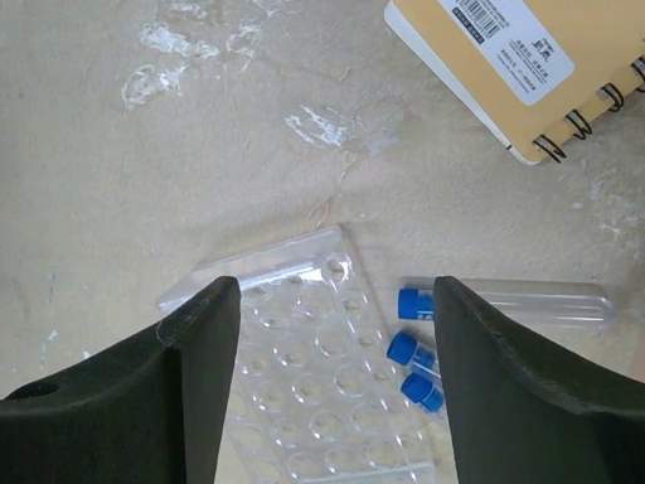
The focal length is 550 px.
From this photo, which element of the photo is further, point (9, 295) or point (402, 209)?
point (9, 295)

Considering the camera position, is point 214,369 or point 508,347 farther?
point 214,369

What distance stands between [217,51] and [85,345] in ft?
0.57

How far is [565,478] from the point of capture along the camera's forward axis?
6.2 cm

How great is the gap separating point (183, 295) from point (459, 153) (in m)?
0.14

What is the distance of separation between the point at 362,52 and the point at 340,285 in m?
0.10

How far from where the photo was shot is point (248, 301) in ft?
0.84

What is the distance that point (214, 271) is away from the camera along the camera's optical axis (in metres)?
0.25

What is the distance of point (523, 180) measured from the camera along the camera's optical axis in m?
0.20

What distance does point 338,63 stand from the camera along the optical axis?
207 mm

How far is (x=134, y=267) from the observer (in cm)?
26.7

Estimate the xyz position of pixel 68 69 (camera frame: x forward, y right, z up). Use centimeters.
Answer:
(23.8, -11.0, 7.5)

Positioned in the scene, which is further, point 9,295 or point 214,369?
point 9,295

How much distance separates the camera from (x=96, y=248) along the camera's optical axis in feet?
0.88

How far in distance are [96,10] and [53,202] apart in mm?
94

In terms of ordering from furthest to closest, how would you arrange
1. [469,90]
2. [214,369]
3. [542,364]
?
[469,90] → [214,369] → [542,364]

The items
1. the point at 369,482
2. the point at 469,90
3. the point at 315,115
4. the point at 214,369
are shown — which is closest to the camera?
the point at 214,369

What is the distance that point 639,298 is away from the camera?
210 mm

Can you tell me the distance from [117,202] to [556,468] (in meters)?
0.23

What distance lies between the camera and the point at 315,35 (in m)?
0.21

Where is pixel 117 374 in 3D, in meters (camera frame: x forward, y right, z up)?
(0.082, -0.030, -0.020)

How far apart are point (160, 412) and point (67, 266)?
22.0 centimetres

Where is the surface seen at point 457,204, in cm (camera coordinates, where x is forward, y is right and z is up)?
(21.5, 5.4, 1.5)
